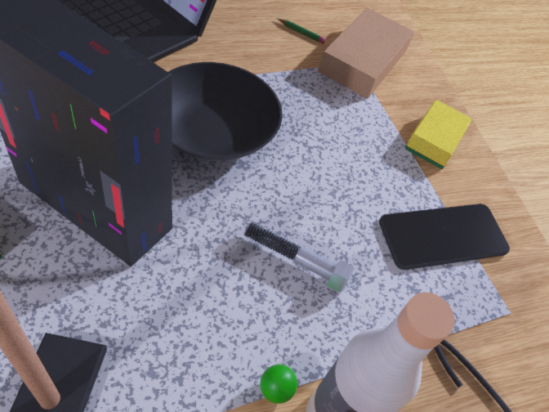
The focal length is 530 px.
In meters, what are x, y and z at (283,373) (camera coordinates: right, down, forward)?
(0.009, 0.151, 0.481)

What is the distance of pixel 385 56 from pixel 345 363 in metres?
0.520

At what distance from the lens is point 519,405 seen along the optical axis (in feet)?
1.749

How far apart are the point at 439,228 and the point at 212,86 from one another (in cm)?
34.4

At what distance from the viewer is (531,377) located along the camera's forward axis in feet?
1.816

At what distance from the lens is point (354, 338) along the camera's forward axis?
39.4cm

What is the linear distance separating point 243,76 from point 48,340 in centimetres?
39.5

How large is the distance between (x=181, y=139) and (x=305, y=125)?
0.168m

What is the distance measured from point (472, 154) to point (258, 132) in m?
0.304

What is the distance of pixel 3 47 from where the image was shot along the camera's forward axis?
0.412 meters

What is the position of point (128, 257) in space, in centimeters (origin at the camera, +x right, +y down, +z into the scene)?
(-14.6, 5.2, 54.3)

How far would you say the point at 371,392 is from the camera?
36.7 centimetres

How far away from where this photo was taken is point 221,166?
65.3cm

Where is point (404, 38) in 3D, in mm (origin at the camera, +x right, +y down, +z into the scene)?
(198, -254, 803)

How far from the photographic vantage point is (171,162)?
497 millimetres

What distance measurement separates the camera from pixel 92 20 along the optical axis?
0.753m

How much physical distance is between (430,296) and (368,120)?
455 mm

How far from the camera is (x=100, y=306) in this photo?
0.528 m

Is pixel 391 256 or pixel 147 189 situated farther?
pixel 391 256
